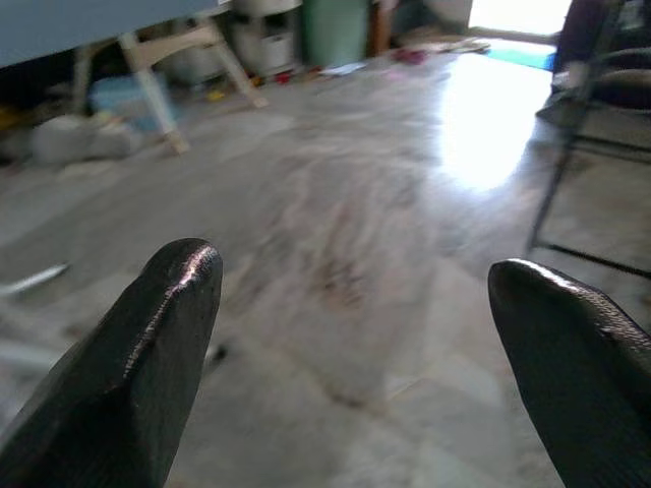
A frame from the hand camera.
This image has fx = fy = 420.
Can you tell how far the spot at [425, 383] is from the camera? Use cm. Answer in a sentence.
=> The spot at [425, 383] has a depth from the camera of 84.8 centimetres.
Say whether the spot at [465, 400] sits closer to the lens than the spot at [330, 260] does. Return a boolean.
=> True
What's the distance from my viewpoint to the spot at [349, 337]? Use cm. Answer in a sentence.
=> In this image, the depth of the spot at [349, 337] is roughly 92.2 centimetres.
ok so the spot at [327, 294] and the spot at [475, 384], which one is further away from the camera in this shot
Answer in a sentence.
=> Between the spot at [327, 294] and the spot at [475, 384], the more distant from the lens is the spot at [327, 294].
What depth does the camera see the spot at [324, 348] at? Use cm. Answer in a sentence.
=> Along the camera's viewing axis, the spot at [324, 348] is 90.4 centimetres out.
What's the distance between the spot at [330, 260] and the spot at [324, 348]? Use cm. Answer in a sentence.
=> The estimated distance from the spot at [324, 348] to the spot at [330, 260] is 27.0 centimetres.
